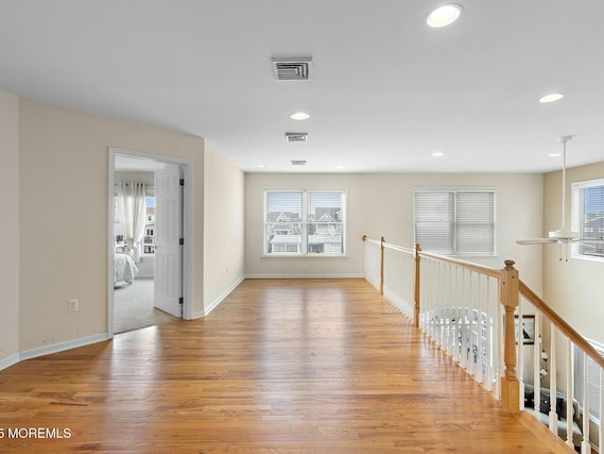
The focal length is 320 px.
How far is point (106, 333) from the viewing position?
3.54m

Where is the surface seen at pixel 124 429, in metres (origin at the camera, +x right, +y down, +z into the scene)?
(-1.13, 1.29, 2.05)

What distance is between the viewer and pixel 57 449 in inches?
74.2

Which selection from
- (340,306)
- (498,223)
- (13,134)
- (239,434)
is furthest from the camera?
(498,223)

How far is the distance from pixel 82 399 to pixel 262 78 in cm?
278

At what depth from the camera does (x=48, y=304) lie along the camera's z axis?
315cm

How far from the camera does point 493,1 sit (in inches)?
65.1

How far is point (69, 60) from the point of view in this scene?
2291mm

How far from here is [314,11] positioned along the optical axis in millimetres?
1741

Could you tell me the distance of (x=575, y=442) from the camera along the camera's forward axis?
18.5ft

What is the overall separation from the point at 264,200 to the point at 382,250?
3.02 m

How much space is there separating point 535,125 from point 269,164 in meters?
4.18

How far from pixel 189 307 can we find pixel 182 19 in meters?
3.42

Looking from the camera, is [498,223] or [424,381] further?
[498,223]

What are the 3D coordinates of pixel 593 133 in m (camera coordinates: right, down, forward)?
(3.65, -1.17, 3.96)

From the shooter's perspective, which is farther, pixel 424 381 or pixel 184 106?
pixel 184 106

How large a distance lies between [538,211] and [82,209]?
28.0 feet

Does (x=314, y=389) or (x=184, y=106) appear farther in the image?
(x=184, y=106)

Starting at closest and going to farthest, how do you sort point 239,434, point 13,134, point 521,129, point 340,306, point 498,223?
point 239,434
point 13,134
point 521,129
point 340,306
point 498,223

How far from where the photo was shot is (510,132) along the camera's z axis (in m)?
3.98

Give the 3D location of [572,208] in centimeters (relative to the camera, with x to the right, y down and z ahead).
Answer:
(546, -36, 640)

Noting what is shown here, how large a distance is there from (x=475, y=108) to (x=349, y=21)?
6.47 ft

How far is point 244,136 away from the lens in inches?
166
